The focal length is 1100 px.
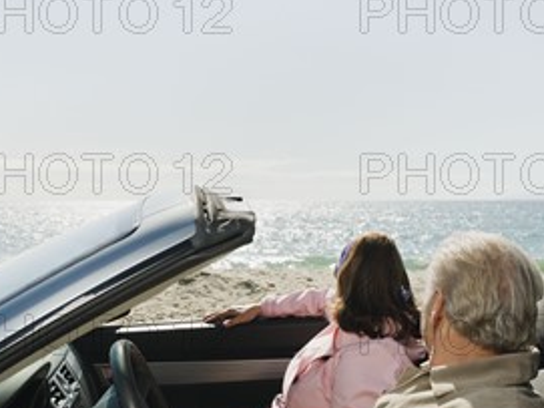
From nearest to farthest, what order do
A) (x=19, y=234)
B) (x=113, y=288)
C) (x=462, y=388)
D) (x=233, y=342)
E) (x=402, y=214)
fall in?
(x=113, y=288)
(x=462, y=388)
(x=233, y=342)
(x=19, y=234)
(x=402, y=214)

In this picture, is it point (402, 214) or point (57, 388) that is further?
point (402, 214)

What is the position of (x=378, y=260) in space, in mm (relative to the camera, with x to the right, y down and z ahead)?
(312, 167, 3288)

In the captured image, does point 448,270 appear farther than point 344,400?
No

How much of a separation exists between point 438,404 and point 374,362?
651mm

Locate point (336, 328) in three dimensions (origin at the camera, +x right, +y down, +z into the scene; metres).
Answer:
(0.19, 0.37, 3.24)

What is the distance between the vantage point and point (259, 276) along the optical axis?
55.1 ft

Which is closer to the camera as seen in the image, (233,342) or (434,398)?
(434,398)

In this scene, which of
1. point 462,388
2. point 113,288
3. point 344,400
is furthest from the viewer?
point 344,400

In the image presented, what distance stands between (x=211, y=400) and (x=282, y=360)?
0.30 metres

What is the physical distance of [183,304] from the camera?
40.7 feet

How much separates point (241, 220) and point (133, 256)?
0.78 feet

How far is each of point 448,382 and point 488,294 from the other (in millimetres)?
217

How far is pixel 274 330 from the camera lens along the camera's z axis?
13.2 ft

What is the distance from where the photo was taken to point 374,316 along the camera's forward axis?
322 centimetres

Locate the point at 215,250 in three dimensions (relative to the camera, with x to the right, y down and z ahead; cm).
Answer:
(-11, 9, 213)

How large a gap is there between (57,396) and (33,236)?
56174 mm

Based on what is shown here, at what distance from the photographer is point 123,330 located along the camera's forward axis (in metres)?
3.84

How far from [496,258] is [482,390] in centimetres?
30

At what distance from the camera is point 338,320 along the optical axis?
3226 millimetres

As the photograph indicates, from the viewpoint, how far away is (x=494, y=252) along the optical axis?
253 centimetres

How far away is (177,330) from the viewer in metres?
3.88

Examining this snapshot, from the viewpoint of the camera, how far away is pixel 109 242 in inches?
87.0
